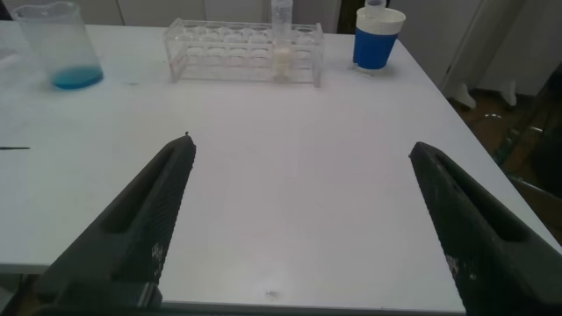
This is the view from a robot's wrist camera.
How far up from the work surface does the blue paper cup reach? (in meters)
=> 0.086 m
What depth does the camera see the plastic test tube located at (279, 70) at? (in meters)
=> 0.456 m
